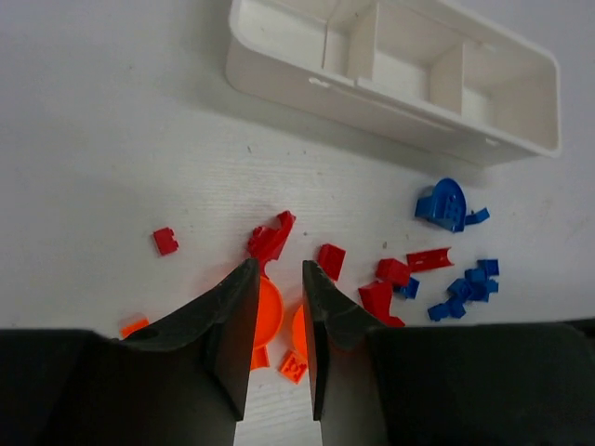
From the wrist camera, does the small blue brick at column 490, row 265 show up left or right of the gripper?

right

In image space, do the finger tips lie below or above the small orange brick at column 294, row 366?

above

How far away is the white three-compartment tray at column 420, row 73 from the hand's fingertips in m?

0.265

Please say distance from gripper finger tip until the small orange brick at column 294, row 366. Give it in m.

0.126

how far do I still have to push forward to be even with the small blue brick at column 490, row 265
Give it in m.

0.098

